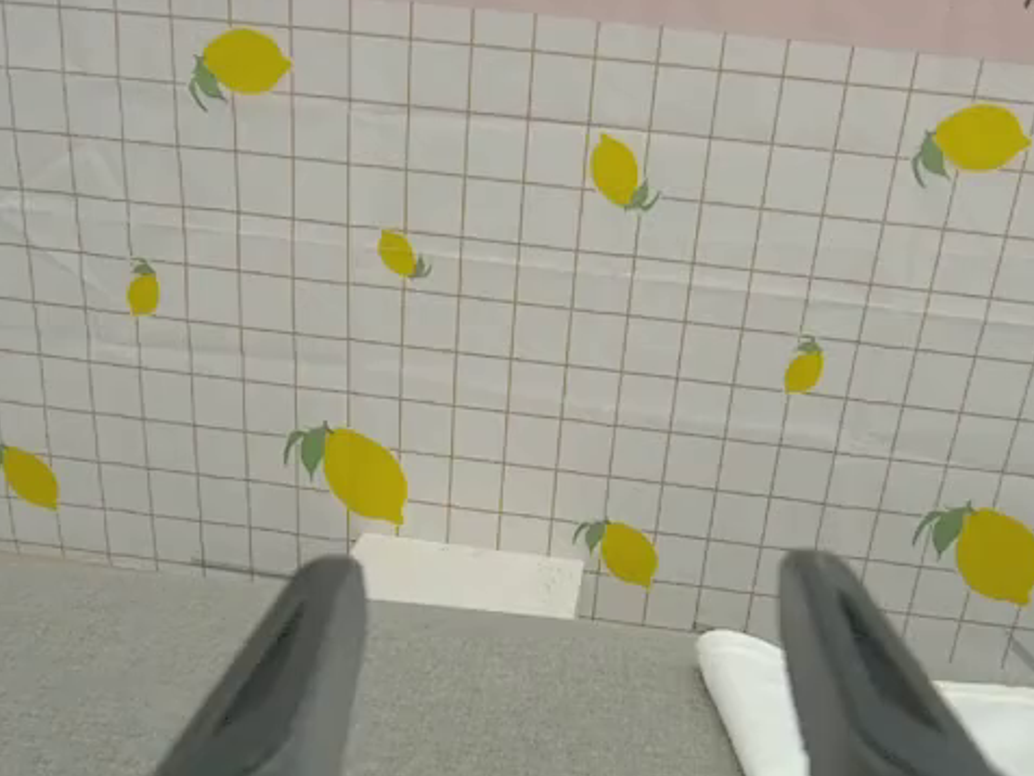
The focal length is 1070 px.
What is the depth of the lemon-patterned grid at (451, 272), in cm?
94.7
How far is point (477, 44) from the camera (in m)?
0.850
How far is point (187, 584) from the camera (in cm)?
51.5
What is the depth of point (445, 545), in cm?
104.6
